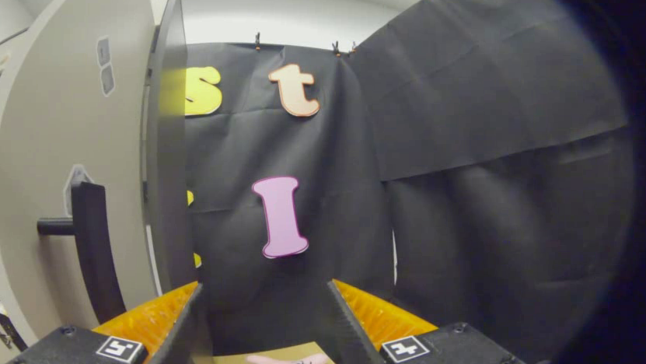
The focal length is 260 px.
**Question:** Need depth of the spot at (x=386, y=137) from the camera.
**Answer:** Around 92.9 centimeters

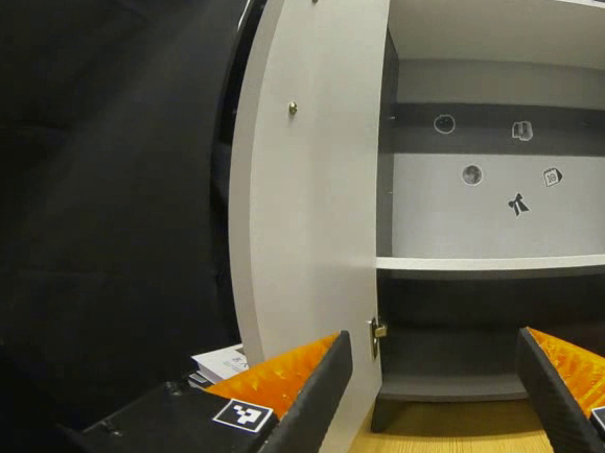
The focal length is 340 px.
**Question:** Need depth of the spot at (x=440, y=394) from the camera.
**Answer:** Around 34.3 centimeters

